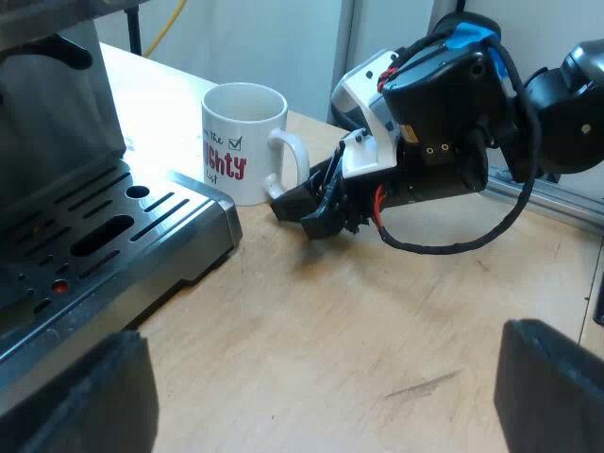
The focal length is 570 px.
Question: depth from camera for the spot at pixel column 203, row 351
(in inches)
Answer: ~16.6 inches

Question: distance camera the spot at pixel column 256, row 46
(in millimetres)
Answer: ~1488 millimetres

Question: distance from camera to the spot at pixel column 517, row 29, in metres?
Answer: ~1.170 metres

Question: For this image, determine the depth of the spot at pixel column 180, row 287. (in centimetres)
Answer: ~47.1 centimetres

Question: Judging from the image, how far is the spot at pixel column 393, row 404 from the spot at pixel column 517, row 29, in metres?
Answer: ~1.008 metres

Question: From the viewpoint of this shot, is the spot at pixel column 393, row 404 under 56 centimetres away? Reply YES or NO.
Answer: YES

